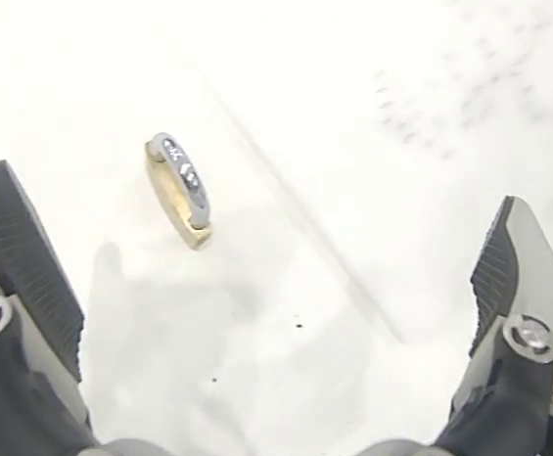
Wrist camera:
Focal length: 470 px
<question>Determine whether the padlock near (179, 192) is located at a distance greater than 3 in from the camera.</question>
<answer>Yes</answer>
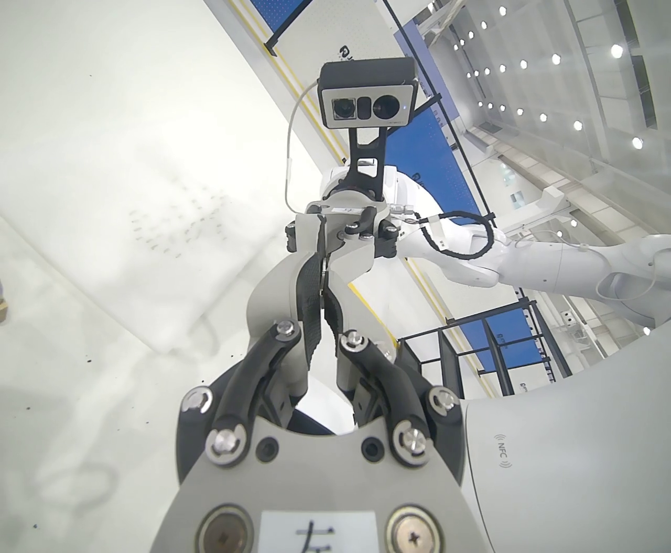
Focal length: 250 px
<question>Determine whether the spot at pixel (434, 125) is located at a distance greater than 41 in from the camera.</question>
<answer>Yes</answer>
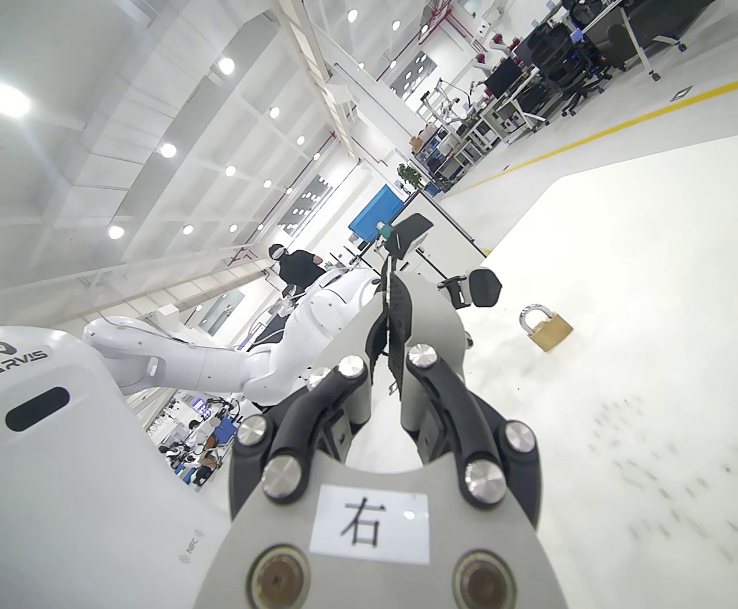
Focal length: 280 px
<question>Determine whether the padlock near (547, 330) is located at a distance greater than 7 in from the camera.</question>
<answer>Yes</answer>
